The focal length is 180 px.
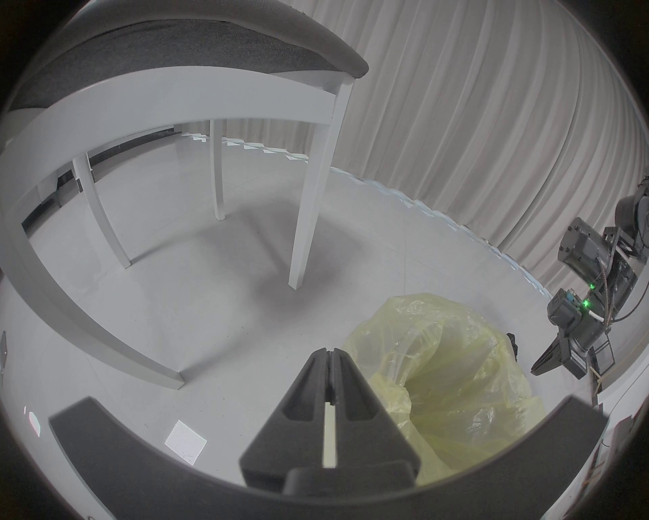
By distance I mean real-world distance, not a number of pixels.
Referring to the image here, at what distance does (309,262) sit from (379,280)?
219mm

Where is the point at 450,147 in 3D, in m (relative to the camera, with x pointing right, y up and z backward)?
(0.789, 0.721, -0.834)

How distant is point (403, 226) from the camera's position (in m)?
0.831

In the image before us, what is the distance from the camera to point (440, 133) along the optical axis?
79.1 centimetres

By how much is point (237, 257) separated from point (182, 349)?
0.270 m

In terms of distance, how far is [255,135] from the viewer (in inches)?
48.18

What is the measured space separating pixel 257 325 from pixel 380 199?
0.961 meters

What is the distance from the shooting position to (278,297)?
1.326 feet

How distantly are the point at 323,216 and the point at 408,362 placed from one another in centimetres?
64.1

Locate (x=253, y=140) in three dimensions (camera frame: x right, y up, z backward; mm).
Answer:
(-621, 1042, -1252)

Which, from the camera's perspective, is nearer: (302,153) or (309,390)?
(309,390)

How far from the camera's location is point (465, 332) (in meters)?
0.161

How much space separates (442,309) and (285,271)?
0.379m

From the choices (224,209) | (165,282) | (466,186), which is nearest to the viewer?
(165,282)

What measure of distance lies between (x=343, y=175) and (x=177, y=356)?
127.5 cm

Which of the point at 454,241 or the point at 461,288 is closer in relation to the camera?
the point at 461,288

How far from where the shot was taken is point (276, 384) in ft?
0.907

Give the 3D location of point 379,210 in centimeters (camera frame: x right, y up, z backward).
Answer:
(28.8, 27.5, -88.5)

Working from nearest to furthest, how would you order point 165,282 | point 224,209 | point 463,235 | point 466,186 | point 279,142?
point 165,282 → point 224,209 → point 466,186 → point 463,235 → point 279,142

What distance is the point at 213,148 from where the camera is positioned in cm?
37.2

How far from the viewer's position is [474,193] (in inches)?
36.41

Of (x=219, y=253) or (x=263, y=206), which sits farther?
(x=263, y=206)

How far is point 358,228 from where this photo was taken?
701mm
